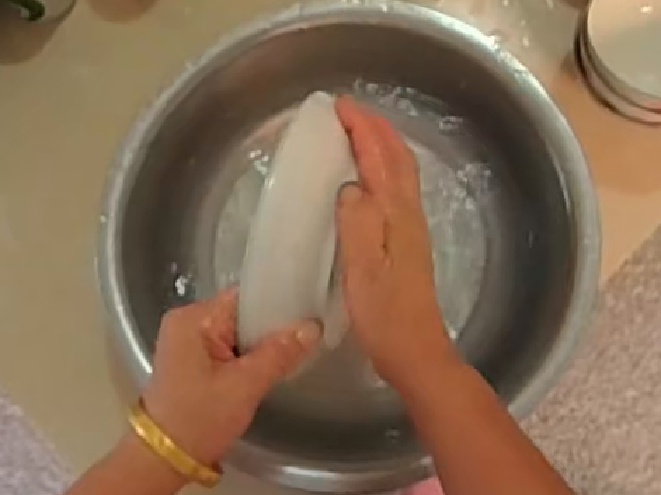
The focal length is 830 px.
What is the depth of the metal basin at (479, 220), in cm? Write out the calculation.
Endpoints: (99, 246), (601, 246)
True size ~ 37.9 cm
Size in the image = 601 - 99 = 502 px
Depth = focal length * true size / size in the image = 830 * 37.9 / 502 = 62.7 cm
